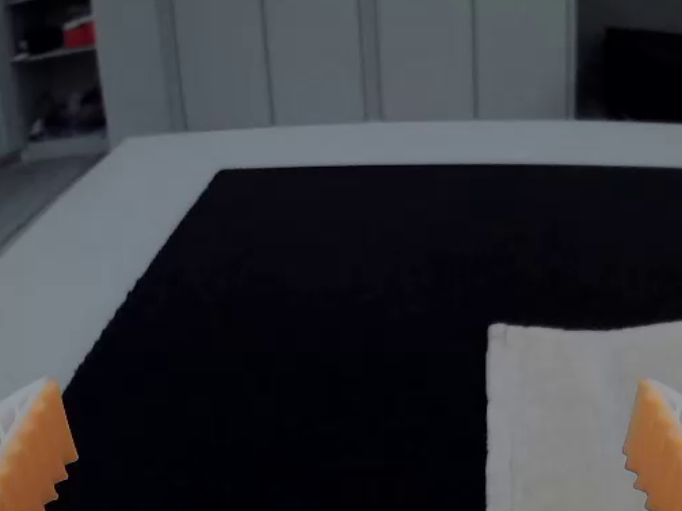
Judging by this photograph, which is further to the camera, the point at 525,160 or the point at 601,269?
the point at 525,160

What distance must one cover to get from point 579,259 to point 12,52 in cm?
389.1

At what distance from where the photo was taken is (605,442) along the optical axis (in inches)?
15.65

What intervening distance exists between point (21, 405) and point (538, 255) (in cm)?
56.0

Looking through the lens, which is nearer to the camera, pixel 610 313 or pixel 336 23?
pixel 610 313

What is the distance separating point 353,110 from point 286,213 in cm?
291.6

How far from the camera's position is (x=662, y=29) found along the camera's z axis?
362.1 centimetres

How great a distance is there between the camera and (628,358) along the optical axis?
1.543 feet

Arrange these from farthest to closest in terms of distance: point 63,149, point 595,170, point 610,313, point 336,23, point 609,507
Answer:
point 63,149 → point 336,23 → point 595,170 → point 610,313 → point 609,507

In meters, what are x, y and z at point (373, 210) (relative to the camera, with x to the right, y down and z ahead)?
(0.032, -0.044, 0.736)

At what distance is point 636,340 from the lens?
1.602 feet

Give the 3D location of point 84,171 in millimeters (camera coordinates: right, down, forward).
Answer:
(-1318, -438, 3617)

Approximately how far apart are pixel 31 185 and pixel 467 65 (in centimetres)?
225.1

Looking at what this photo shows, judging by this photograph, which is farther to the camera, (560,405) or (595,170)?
(595,170)

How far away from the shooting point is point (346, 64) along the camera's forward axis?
348.4 cm

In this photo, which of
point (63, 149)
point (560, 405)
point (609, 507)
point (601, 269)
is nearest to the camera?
point (609, 507)

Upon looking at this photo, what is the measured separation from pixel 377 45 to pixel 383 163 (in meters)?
2.66

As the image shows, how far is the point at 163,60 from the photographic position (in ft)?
11.50

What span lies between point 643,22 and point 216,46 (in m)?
2.29

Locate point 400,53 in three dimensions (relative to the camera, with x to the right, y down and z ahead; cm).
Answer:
(27.9, -96.0, 342.9)

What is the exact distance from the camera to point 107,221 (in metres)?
0.81

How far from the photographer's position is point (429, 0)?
329.6 cm

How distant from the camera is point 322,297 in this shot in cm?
58.2
